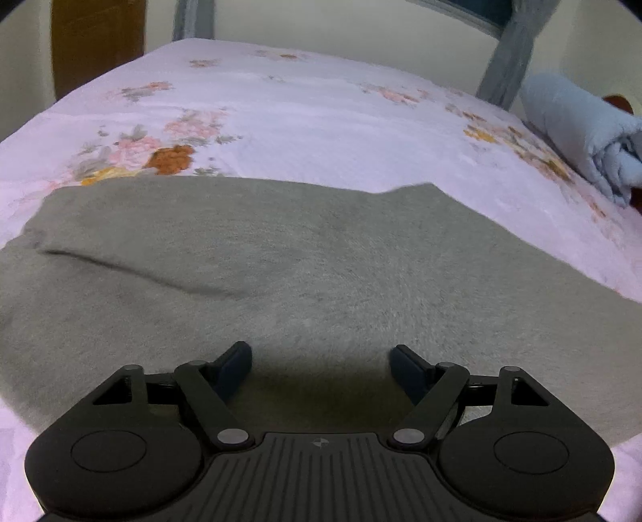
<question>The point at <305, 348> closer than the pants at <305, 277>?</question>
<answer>Yes.</answer>
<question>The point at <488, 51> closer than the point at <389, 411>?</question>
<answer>No.</answer>
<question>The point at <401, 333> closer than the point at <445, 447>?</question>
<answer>No.</answer>
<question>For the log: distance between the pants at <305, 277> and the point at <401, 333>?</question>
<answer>Around 64mm.</answer>
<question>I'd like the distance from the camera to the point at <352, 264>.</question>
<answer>Around 187mm.</answer>
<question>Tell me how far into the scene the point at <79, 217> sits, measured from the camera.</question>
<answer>Around 150mm.</answer>
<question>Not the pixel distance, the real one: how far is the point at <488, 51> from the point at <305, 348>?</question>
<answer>Around 1938mm.</answer>
